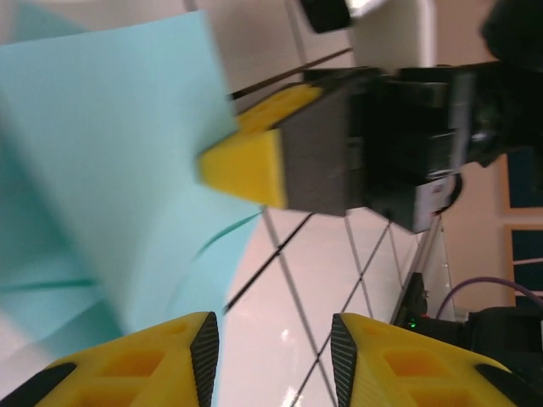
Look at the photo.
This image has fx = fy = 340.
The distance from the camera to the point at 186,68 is 142 millimetres.
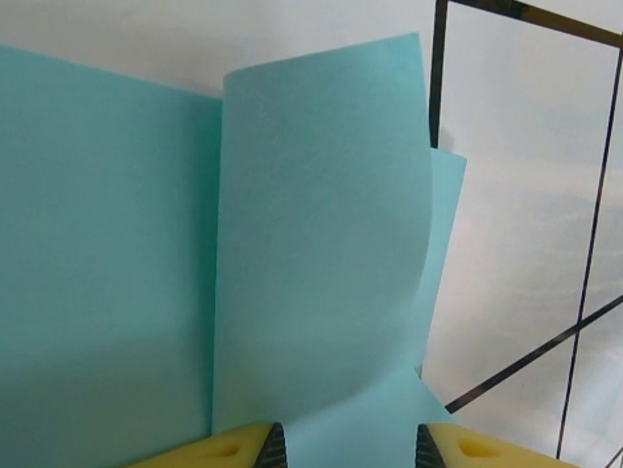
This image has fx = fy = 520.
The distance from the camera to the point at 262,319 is 97 millimetres.
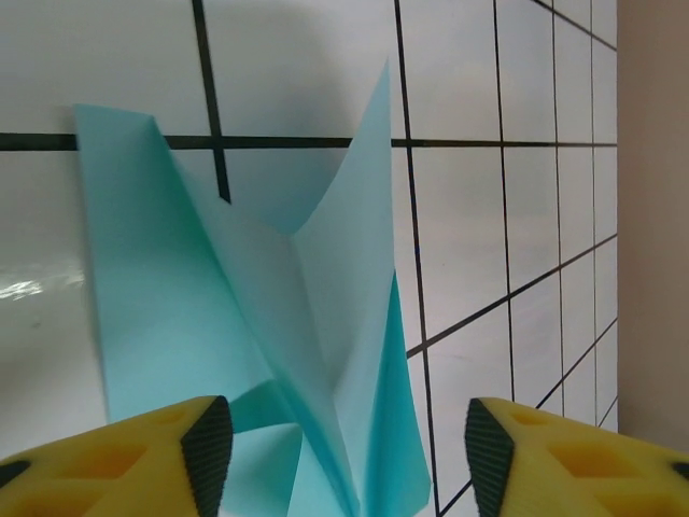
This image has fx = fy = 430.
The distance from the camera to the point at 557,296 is 351 millimetres.
